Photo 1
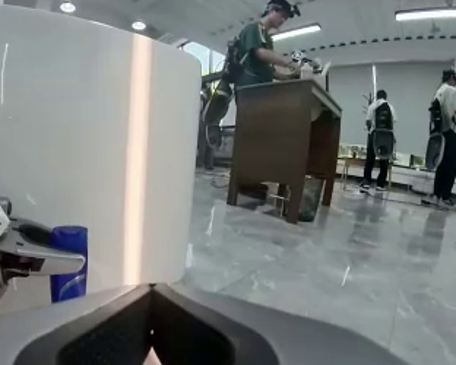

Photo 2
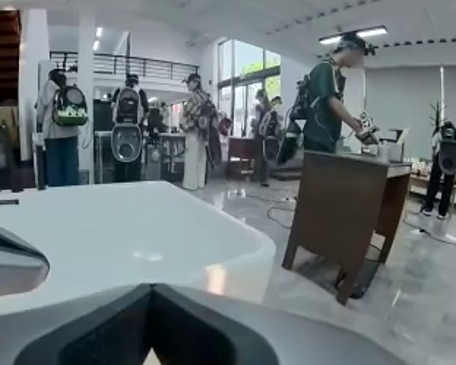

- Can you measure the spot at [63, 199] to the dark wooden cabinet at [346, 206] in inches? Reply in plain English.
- Around 54.1 inches.
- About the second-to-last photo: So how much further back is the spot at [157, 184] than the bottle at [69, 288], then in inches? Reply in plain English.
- That's about 8.6 inches.
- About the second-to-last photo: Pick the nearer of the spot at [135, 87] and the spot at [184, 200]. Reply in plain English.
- The spot at [135, 87] is nearer.
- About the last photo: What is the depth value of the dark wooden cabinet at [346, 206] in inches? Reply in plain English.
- The camera is 46.3 inches from the dark wooden cabinet at [346, 206].
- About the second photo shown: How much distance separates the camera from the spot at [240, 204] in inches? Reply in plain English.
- The spot at [240, 204] sits about 109.2 inches away.
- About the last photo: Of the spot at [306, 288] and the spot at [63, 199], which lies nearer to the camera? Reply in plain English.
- I'd say the spot at [63, 199].
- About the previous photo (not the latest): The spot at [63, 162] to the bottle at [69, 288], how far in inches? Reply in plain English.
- Straight line: 7.7 inches.
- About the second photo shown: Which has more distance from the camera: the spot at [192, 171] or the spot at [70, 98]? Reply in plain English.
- It's the spot at [192, 171].
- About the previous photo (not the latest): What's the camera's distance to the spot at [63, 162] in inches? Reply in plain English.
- Estimated at 10.9 inches.
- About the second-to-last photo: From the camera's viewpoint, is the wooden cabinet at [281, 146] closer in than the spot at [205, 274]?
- No.
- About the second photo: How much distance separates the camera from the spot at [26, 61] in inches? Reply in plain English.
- That's 77.3 inches.
